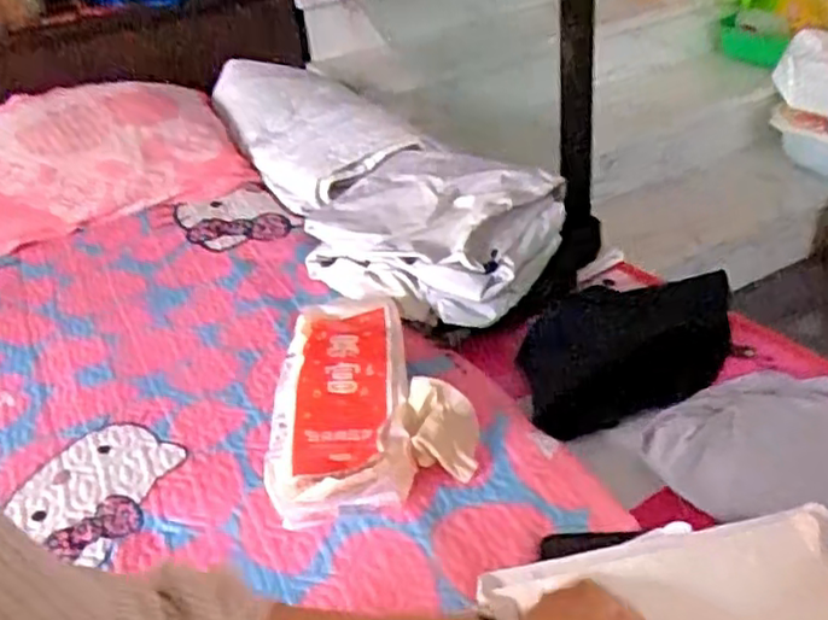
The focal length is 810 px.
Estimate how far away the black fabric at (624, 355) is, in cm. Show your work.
Opposite edges: (516, 363), (730, 298)
Physical size ≈ 28.5 cm
Size in the image = √((730 - 516)² + (363 - 298)²) = 224 px
Depth = focal length × physical size / size in the image = 810 × 28.5 / 224 = 103.1 cm
